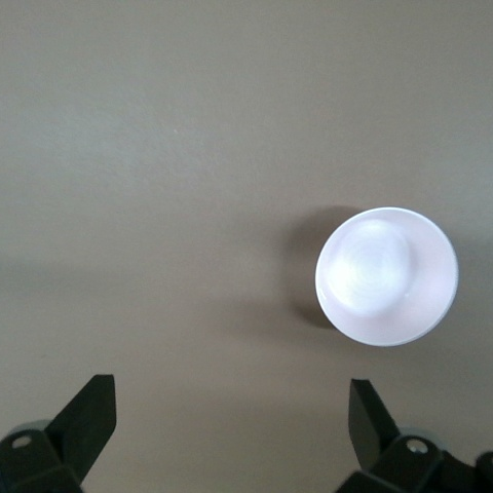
What's the lateral misalignment of the white bowl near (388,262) relative to the jaws? No need to be exact. Spell it out. Answer: right one hundred thirty-two millimetres
To line the tool tip up with the white bowl, do you move up or down in the image? Answer: up
What is the depth value of the white bowl? No need to be exact. Spell it out. Answer: three hundred seventy millimetres
